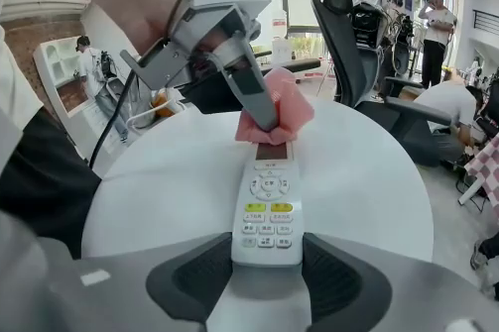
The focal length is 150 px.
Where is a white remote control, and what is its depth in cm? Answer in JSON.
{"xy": [269, 220], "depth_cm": 10.3}
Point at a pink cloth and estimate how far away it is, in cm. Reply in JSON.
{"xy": [294, 109], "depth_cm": 15.9}
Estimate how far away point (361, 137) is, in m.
0.21
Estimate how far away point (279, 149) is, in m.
0.17
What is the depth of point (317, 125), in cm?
23.7
